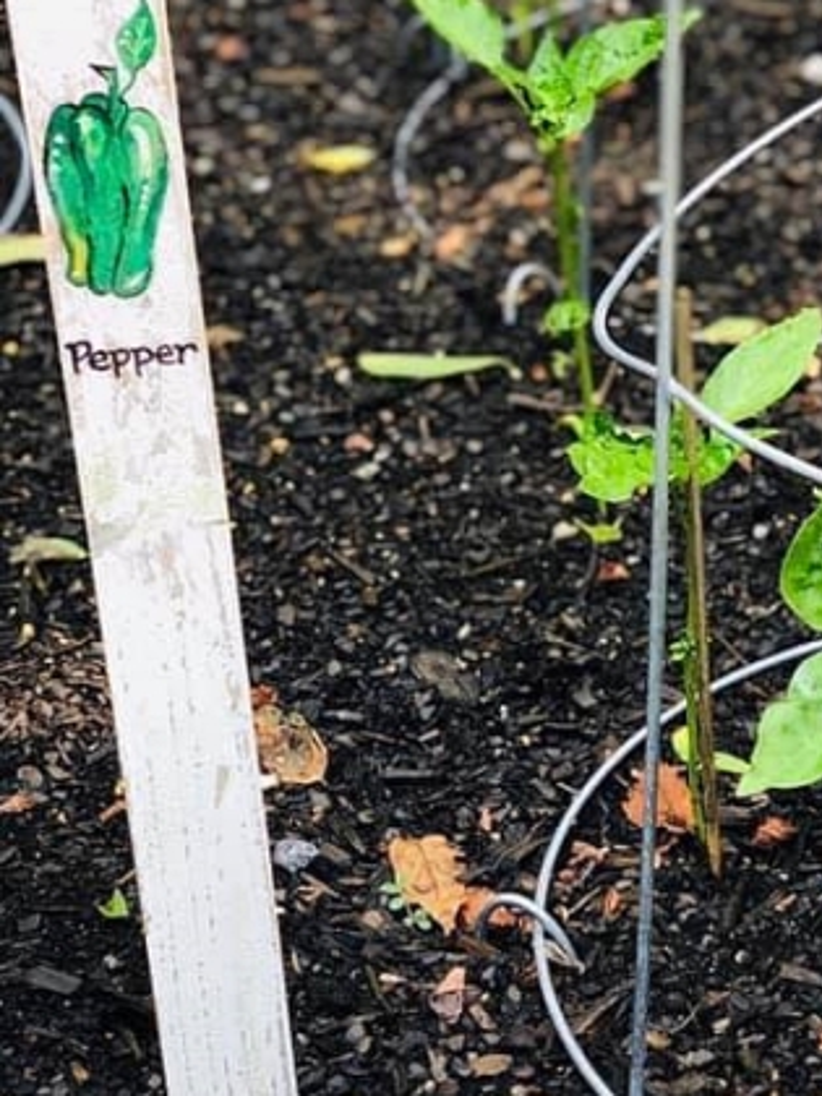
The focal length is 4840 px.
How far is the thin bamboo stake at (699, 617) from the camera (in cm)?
148.3
